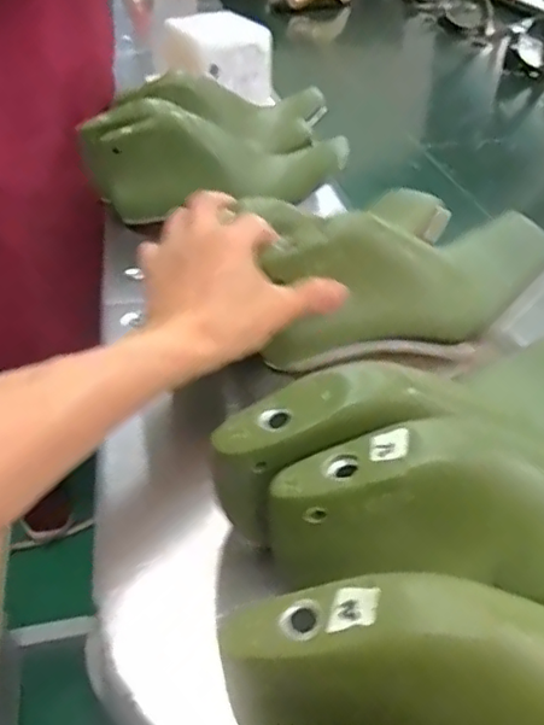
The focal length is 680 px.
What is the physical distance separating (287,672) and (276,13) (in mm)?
1828

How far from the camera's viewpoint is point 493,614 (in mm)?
232

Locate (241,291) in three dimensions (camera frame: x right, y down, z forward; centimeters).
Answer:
(-1.8, -4.4, 42.3)

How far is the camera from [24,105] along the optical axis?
3.248 ft

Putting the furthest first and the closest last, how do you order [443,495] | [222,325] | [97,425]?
[222,325] > [97,425] > [443,495]

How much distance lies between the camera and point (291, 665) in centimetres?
22.5

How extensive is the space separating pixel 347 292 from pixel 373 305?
2.4cm

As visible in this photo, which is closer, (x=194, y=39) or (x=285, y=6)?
(x=194, y=39)

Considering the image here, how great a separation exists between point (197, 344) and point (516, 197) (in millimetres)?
1465

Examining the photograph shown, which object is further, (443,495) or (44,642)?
(44,642)

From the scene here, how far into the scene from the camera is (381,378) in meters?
0.335

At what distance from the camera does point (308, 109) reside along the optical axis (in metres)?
0.765

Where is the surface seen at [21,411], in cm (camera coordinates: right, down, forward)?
(-10.9, 2.2, 29.7)

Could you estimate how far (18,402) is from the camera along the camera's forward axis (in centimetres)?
30.0

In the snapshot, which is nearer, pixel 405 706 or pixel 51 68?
pixel 405 706

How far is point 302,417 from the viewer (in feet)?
1.040

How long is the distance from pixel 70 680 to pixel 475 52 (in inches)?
57.45

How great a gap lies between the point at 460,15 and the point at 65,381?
161.1 centimetres

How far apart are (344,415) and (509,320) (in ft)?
0.764

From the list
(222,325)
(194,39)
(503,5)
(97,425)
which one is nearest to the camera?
(97,425)

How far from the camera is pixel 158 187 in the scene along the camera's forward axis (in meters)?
0.661

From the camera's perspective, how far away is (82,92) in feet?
3.360

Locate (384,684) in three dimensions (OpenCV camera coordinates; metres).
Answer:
(0.037, 0.106, 0.222)
